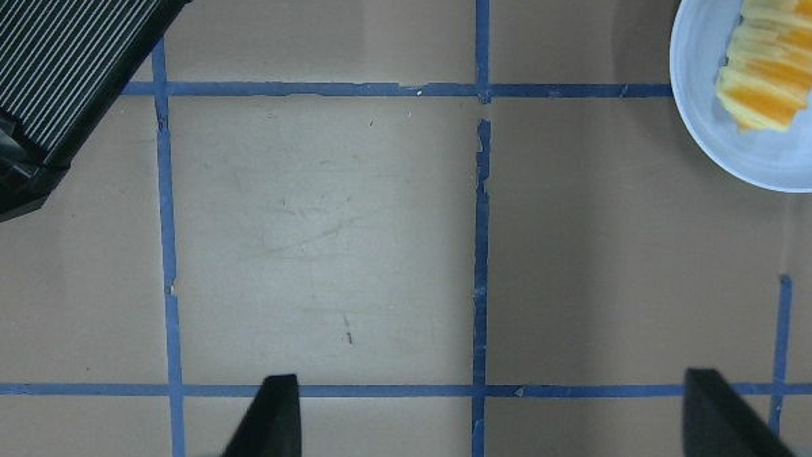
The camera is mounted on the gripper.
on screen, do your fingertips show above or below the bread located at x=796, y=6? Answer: Below.
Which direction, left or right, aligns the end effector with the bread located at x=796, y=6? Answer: Right.
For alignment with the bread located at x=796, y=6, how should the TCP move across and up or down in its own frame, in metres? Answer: 0.225 m to the right, 0.131 m up.
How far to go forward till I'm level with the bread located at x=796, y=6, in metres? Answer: ~0.277 m.
